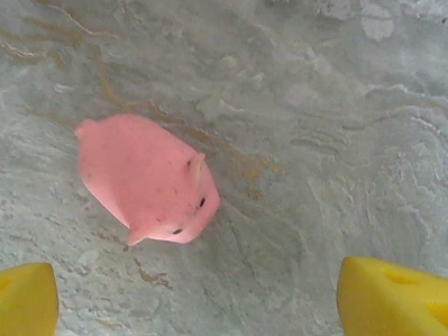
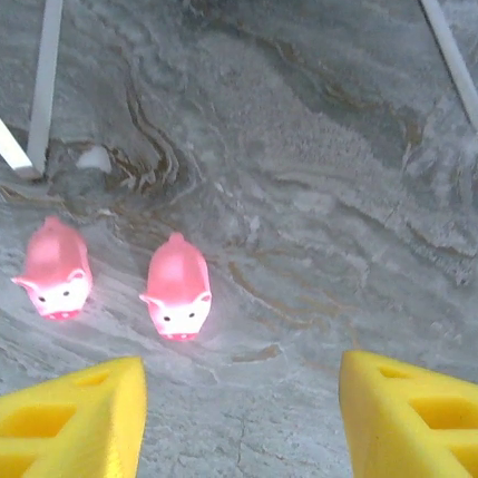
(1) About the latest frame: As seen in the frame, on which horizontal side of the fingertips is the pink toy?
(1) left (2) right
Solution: 1
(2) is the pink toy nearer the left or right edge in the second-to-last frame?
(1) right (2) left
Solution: 2
